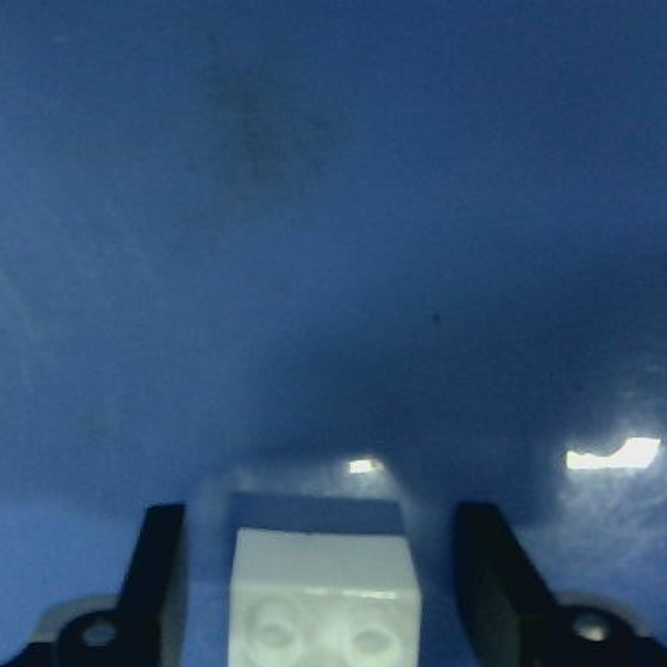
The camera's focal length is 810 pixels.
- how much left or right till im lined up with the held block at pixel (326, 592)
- left: 0.1 in
